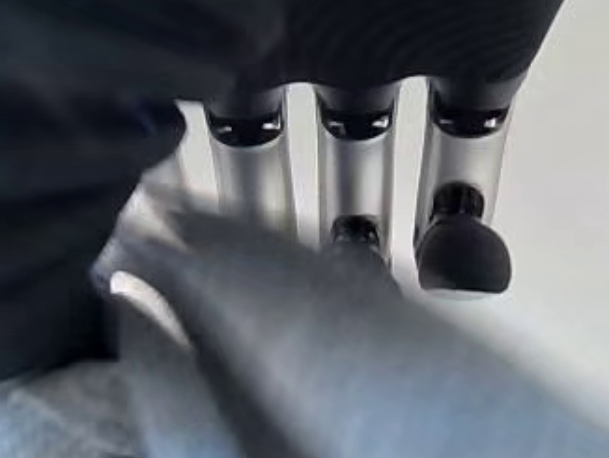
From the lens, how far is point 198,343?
0.240 ft

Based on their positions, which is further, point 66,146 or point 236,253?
point 236,253

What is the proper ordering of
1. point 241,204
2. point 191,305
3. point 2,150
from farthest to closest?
point 241,204
point 191,305
point 2,150

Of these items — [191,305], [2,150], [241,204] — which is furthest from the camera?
[241,204]

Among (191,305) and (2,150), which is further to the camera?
(191,305)

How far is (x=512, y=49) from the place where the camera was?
67mm

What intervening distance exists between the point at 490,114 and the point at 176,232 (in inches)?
2.36

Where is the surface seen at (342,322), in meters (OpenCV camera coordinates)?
(0.005, 0.011, 0.069)

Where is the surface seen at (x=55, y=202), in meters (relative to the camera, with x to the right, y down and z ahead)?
(-0.024, -0.002, 0.060)

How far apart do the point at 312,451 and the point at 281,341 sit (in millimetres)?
14

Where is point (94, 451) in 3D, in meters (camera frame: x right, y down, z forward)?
(-0.025, 0.027, 0.069)

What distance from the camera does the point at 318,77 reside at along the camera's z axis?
0.220 feet

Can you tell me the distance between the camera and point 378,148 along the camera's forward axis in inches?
5.06

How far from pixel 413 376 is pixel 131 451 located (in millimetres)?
34

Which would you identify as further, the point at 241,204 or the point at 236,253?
the point at 241,204

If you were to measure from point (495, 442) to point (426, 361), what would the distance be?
1.1 cm

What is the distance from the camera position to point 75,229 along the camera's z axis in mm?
63

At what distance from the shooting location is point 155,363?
73mm

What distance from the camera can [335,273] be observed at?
74 millimetres

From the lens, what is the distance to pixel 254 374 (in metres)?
0.068

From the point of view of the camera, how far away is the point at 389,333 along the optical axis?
0.223ft

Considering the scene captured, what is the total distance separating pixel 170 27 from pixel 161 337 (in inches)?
1.57
